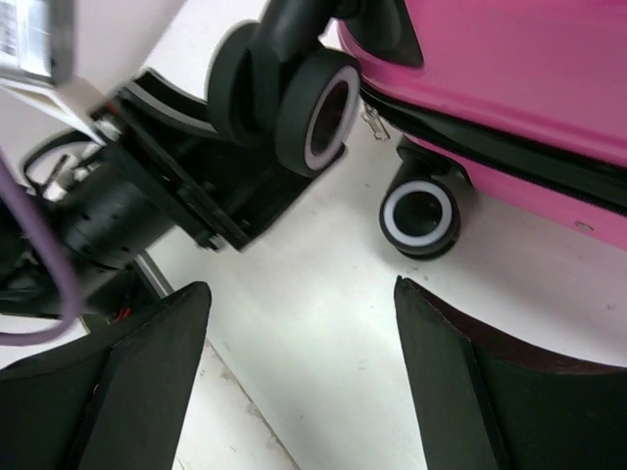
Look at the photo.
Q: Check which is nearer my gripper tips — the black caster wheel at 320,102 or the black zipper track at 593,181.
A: The black caster wheel
